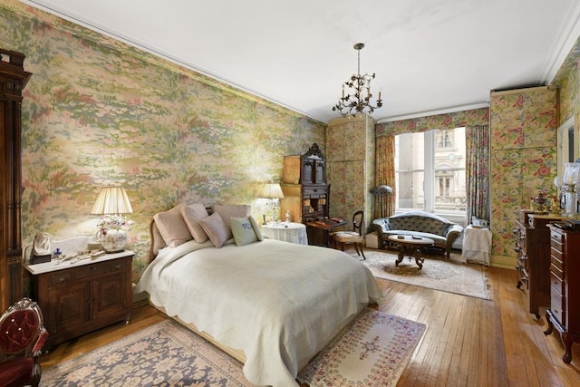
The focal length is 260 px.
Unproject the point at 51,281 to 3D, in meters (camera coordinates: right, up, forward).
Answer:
(-2.04, -0.75, 2.21)

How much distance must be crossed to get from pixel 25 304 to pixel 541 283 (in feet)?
14.9

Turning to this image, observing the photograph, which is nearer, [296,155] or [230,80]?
[230,80]

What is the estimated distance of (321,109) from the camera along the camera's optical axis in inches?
223

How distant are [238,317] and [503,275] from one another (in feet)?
14.6

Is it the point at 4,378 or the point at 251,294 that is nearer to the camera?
the point at 4,378

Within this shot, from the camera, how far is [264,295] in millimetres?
1977

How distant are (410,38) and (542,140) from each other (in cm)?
320

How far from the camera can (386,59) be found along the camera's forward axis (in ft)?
11.2

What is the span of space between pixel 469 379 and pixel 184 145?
153 inches

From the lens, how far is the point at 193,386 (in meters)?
1.86

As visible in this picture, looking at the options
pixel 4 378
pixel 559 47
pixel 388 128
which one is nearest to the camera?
pixel 4 378

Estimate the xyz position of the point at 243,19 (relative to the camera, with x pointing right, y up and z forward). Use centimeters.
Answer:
(-47, 176, 262)

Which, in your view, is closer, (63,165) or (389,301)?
(63,165)

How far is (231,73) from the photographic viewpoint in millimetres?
3850

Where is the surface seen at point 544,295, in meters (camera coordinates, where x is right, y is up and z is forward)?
(2.76, -1.10, 2.82)

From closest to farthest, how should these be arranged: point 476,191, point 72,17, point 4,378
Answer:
point 4,378, point 72,17, point 476,191

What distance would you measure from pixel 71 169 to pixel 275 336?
2609 millimetres

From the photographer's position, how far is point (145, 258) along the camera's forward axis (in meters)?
3.23

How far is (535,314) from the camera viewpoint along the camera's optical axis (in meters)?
2.83

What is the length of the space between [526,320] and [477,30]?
315cm

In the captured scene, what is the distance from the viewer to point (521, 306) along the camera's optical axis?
3.06m

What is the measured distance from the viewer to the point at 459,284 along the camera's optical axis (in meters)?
3.79
